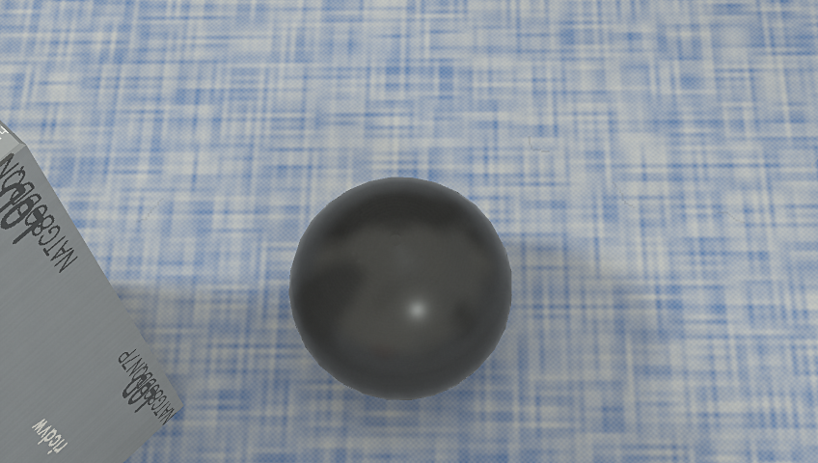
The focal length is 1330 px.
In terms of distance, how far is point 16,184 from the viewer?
275 millimetres

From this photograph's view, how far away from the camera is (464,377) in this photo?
38.8cm

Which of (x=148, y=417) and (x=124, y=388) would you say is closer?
(x=124, y=388)

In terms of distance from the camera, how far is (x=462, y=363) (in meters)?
0.379

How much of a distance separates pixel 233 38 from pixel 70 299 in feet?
0.592

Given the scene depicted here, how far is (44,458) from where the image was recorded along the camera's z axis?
368 millimetres

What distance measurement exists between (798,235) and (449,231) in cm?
13.4

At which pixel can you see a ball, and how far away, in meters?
(400, 288), 0.364 meters

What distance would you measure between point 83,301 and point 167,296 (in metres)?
0.109

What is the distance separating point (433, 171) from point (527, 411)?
90mm

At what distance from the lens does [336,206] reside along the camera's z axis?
38.4 centimetres

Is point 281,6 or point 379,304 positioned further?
point 281,6

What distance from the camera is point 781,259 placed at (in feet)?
1.421

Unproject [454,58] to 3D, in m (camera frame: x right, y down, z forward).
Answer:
(0.016, -0.062, 0.472)

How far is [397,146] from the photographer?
457mm

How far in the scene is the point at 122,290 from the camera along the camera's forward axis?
1.435 ft

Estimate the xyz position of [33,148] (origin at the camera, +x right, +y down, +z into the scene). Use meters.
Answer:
(-0.131, -0.029, 0.462)

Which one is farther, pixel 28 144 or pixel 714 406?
pixel 28 144
